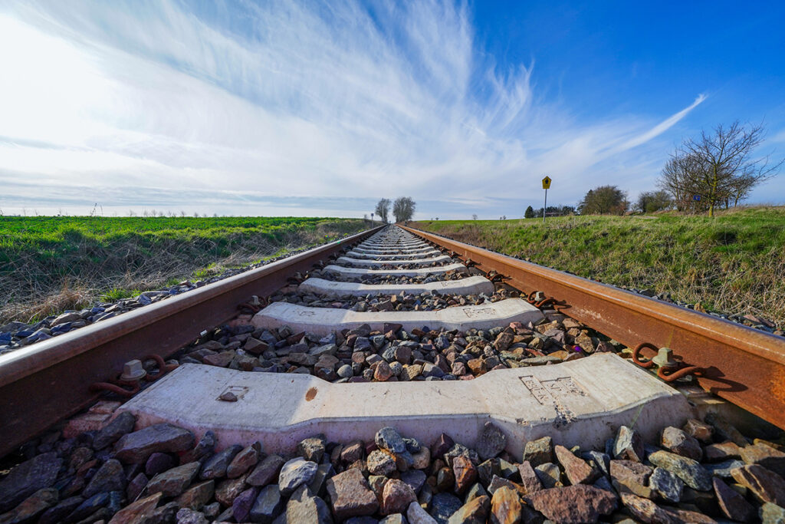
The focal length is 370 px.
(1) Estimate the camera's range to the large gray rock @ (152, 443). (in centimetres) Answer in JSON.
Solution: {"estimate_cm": 58.0}
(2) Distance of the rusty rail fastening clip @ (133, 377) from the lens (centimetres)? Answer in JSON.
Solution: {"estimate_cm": 71.0}
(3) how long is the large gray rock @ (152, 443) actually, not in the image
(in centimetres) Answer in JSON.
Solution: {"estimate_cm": 12.7}
